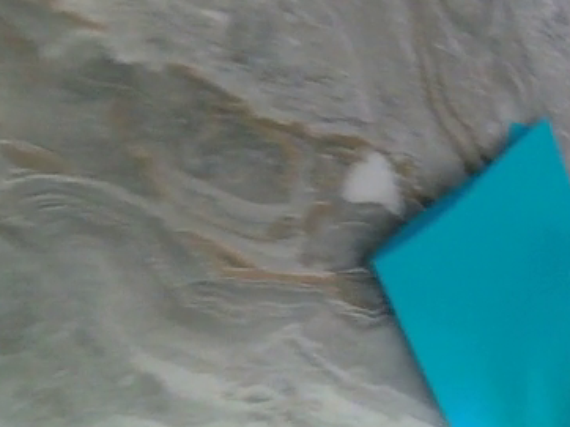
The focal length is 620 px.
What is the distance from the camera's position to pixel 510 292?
208 mm

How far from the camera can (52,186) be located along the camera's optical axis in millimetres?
152

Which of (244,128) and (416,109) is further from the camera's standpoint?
(416,109)

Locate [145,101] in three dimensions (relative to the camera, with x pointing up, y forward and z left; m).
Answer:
(0.028, 0.162, 0.035)

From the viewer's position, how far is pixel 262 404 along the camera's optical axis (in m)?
0.171

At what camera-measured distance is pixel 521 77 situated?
0.218 m

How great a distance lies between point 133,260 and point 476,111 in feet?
0.406

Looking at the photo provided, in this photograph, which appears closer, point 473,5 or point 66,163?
point 66,163

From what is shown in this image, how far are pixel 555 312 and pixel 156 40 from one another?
0.164 meters

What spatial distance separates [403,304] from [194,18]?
101mm

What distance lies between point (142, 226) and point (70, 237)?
0.056ft

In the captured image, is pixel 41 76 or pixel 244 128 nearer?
pixel 41 76

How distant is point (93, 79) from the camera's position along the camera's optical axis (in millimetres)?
157

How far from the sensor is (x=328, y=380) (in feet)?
0.590

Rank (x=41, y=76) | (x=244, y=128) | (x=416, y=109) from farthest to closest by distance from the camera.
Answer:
(x=416, y=109), (x=244, y=128), (x=41, y=76)

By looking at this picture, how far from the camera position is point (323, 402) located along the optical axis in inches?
7.04

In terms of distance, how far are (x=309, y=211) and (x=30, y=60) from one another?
0.080 m

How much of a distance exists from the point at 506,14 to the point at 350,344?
0.130m

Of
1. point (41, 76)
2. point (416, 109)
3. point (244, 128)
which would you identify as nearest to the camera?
point (41, 76)

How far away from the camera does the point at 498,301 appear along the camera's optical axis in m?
0.205

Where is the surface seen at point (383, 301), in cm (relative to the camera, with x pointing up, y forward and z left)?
(-2.7, 18.9, -3.1)

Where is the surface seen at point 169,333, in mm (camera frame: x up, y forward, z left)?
(-31, 162, 29)

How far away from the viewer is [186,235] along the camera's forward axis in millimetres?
165
